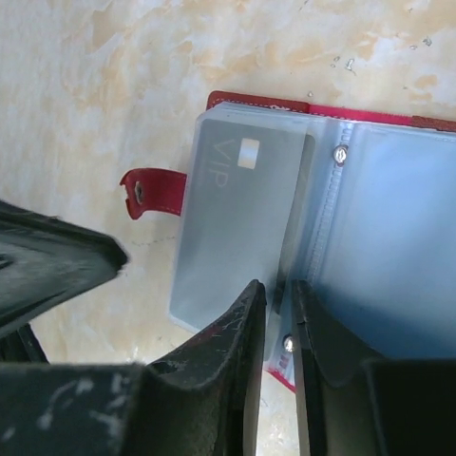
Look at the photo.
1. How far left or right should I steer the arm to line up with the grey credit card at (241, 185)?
0.015 metres to the left
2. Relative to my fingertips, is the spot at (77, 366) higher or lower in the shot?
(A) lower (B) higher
A
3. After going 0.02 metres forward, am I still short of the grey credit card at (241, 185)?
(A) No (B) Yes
B
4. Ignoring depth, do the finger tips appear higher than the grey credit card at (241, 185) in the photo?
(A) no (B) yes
A
